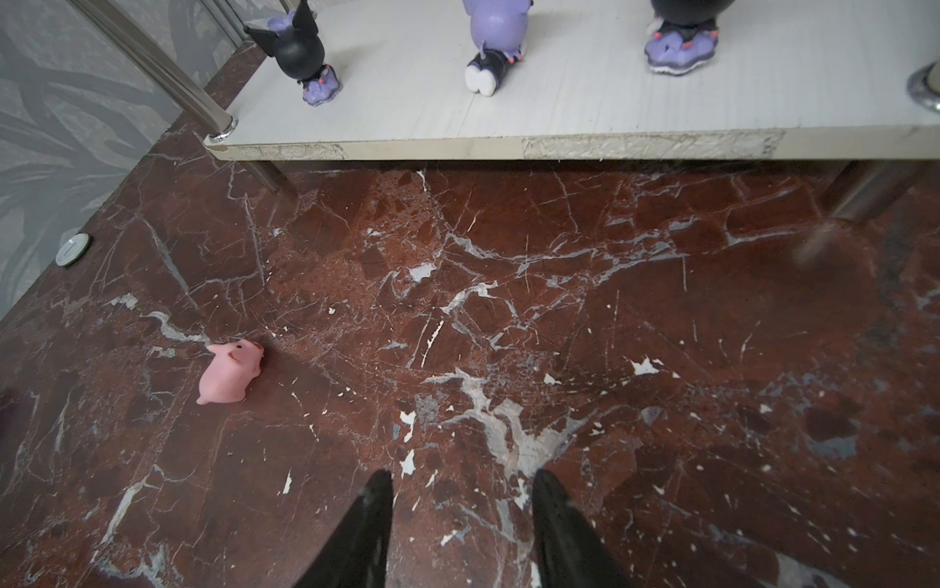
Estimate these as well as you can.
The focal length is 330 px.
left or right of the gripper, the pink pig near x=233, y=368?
Left

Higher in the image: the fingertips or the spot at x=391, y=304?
The spot at x=391, y=304

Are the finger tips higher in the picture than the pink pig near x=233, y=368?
Nope

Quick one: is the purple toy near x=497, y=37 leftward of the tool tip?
Nope

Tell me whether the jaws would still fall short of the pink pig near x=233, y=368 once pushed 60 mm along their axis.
Yep

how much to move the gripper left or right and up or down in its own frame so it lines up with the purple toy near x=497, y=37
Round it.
2 cm right and 13 cm up

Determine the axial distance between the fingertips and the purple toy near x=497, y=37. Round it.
18 cm

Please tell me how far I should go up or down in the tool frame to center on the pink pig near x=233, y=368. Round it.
6 cm down

